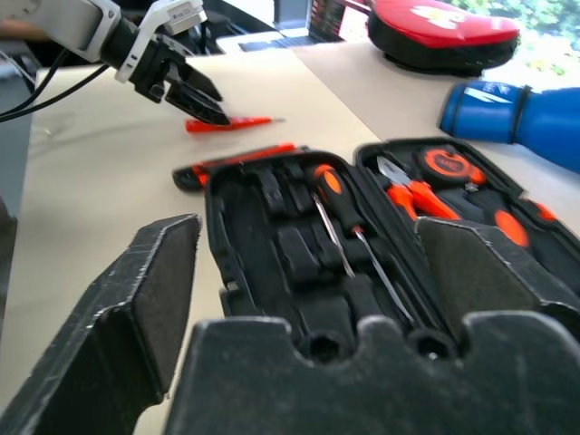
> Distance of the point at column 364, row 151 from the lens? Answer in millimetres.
370
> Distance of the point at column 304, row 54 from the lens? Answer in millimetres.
600
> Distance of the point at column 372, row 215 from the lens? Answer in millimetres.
306
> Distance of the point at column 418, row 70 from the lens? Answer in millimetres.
560
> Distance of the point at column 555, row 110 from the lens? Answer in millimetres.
363
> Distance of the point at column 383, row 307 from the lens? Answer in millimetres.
246
